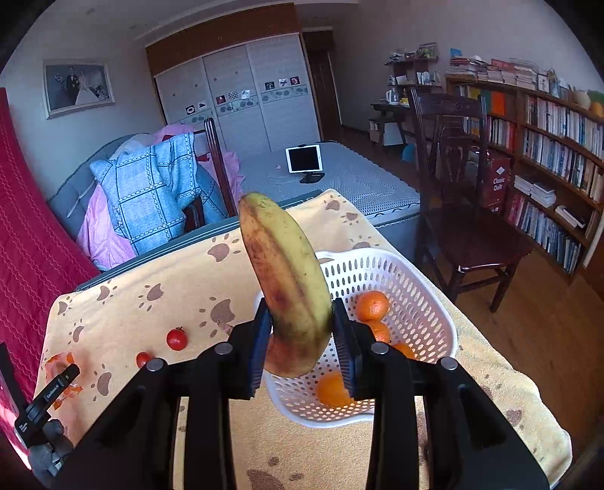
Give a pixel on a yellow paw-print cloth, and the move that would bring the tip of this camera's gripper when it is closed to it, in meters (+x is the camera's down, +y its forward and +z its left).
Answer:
(150,301), offset (0.060, 0.216, 0.267)

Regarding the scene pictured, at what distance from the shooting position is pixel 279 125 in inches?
129.11

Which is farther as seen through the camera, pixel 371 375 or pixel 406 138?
pixel 406 138

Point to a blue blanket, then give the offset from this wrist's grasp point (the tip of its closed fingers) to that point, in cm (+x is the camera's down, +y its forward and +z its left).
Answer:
[158, 192], offset (-20.1, 46.5, 42.4)

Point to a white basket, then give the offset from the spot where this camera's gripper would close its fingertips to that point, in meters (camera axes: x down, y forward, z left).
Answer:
(426, 297), offset (0.012, 0.067, -0.121)

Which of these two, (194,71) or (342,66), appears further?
(342,66)

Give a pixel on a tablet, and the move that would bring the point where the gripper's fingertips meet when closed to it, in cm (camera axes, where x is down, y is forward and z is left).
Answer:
[303,158], offset (-59.6, 125.1, -2.6)

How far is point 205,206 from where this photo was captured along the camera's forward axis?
82.0 cm

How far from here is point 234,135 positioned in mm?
3237

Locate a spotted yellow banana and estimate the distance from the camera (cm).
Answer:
(289,279), 10.5 cm

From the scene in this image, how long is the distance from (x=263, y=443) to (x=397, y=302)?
210 mm

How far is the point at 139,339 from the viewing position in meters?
0.282

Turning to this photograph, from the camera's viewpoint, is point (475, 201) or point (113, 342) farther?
point (475, 201)

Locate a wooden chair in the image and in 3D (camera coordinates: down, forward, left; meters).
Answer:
(461, 196), at (-0.242, 0.883, -0.765)

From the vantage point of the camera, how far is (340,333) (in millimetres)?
98

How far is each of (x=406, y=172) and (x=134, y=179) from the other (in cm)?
254.3

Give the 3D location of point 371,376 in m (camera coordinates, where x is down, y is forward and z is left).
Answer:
(0.045, 0.069, -0.025)

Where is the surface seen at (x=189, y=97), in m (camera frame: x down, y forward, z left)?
(-2.322, 2.743, 1.695)

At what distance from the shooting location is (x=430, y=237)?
813mm

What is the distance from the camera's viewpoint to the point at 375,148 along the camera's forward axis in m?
3.131

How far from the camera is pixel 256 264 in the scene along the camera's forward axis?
0.361 ft

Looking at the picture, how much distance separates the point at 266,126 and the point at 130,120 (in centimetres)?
205.6

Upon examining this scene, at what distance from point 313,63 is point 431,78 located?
350.1 centimetres
